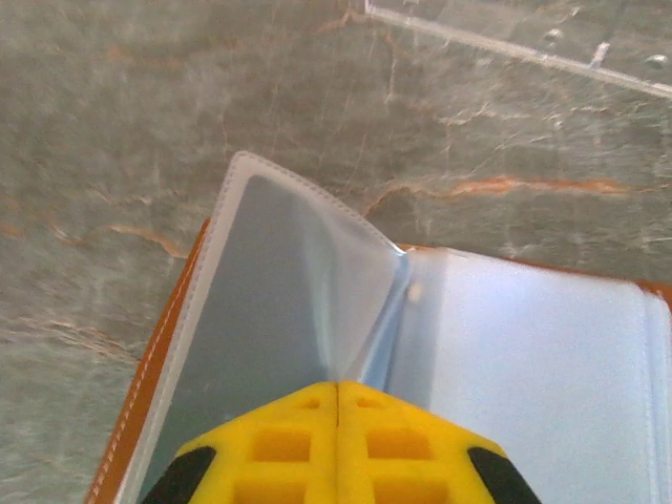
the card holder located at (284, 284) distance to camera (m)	0.112
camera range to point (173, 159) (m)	0.176
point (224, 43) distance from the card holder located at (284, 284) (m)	0.144
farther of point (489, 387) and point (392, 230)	point (392, 230)
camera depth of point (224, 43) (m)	0.197
